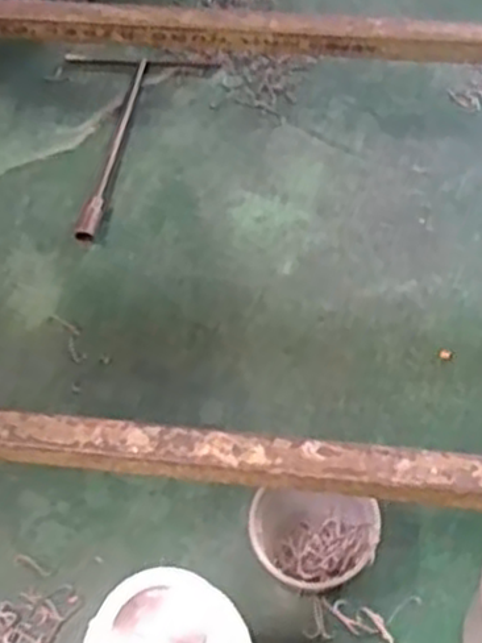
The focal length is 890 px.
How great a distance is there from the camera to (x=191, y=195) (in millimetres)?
1001

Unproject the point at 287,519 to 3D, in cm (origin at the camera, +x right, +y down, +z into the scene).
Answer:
(4.1, 17.0, 76.9)

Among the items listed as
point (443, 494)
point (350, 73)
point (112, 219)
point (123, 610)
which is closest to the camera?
point (123, 610)

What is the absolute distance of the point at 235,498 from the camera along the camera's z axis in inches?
31.04

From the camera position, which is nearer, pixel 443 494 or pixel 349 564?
pixel 443 494

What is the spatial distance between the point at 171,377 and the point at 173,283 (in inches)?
4.28

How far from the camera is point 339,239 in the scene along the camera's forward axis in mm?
951

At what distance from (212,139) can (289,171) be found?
0.10 metres

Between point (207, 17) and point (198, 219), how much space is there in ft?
0.69

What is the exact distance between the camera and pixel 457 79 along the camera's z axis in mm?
1069

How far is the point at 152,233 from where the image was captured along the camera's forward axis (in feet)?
3.19

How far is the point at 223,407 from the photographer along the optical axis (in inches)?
33.37

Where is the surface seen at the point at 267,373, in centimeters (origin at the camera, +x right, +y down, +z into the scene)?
(2.7, 5.0, 86.3)

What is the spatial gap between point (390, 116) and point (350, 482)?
56.2 cm

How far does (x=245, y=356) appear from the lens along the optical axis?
0.87 m

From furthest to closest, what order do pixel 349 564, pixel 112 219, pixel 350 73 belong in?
pixel 350 73 > pixel 112 219 > pixel 349 564

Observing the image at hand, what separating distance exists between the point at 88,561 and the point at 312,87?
24.38 inches

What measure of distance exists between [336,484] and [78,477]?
0.29m

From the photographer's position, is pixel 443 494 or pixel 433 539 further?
pixel 433 539

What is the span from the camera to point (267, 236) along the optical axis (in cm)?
96.3

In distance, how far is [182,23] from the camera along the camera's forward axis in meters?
0.92

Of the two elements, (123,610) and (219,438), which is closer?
(123,610)

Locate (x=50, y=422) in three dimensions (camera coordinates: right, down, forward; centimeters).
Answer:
(-13.7, 7.3, 66.5)
